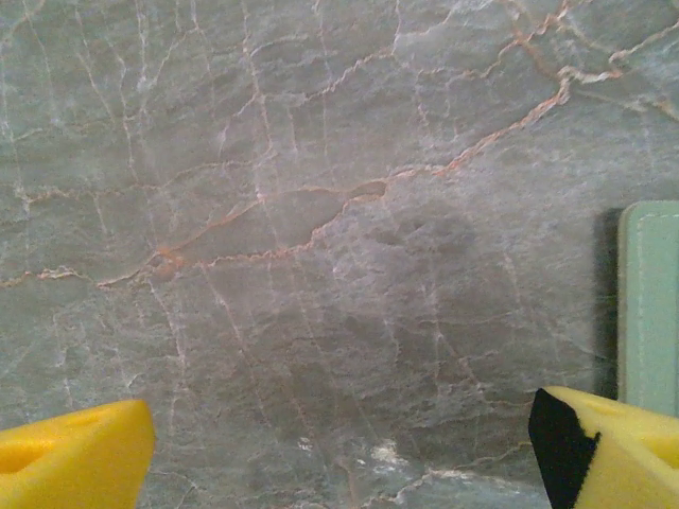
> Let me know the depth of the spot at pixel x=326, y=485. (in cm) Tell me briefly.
The range from the camera to the spot at pixel x=326, y=485 is 12.0 cm.
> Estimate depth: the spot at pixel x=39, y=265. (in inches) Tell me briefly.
The camera sees the spot at pixel x=39, y=265 at a depth of 5.5 in.
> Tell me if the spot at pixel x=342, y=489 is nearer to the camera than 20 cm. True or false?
True
